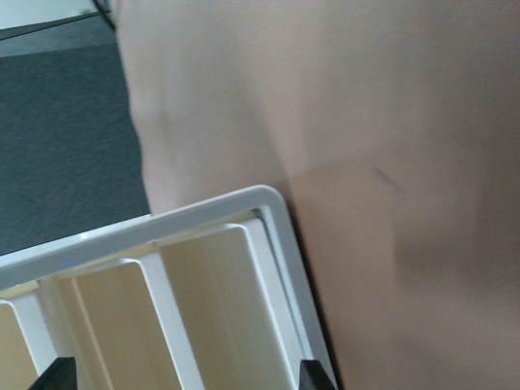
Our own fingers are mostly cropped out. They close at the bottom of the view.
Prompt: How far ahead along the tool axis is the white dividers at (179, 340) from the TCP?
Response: I'd say 50 millimeters.

